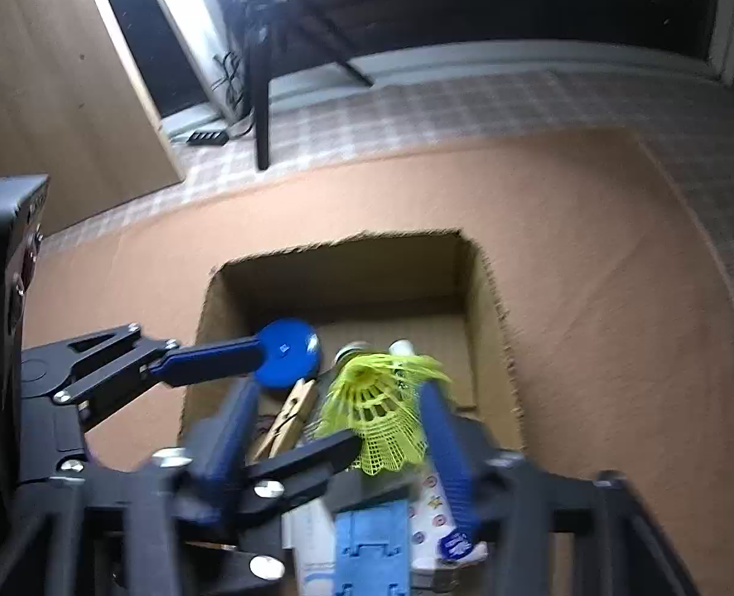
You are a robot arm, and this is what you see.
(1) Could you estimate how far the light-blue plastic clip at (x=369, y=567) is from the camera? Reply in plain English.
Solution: Looks like 14.4cm.
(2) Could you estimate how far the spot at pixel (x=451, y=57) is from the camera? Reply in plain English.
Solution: Looks like 43.4cm.
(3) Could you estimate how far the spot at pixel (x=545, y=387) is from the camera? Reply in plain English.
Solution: Looks like 21.8cm.
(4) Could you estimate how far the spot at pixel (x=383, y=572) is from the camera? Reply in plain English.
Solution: Looks like 14.1cm.
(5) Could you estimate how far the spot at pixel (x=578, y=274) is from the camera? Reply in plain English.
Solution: Looks like 25.2cm.
